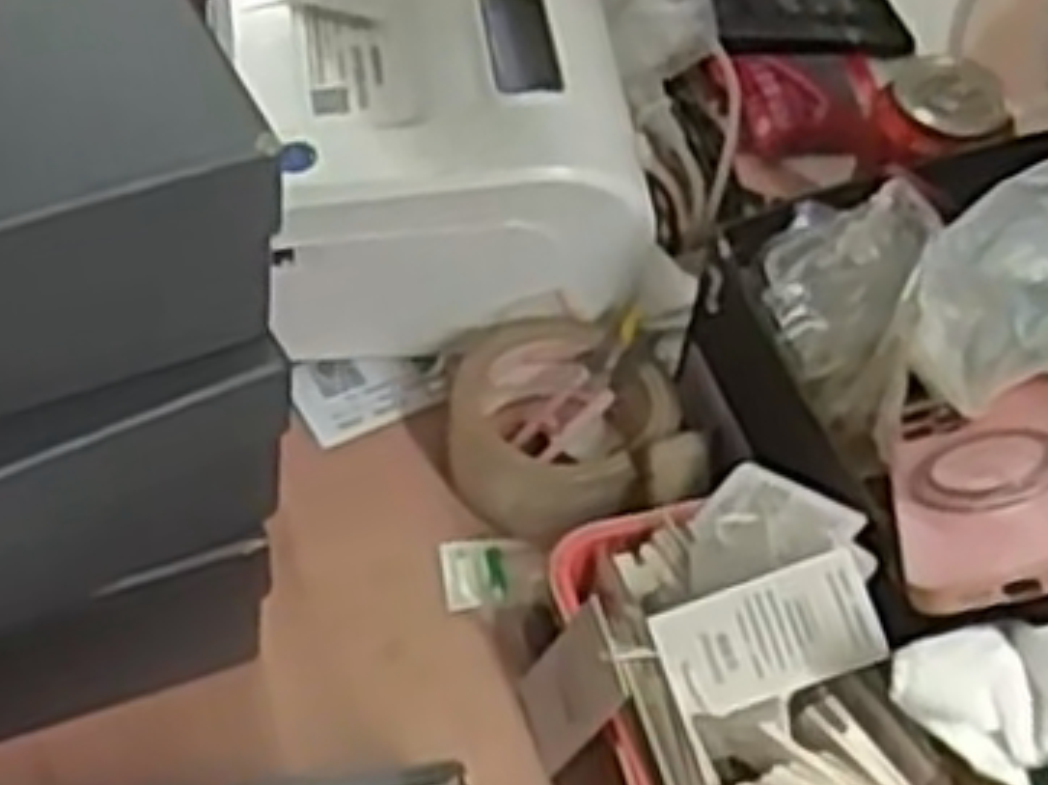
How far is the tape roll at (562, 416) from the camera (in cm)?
80.4
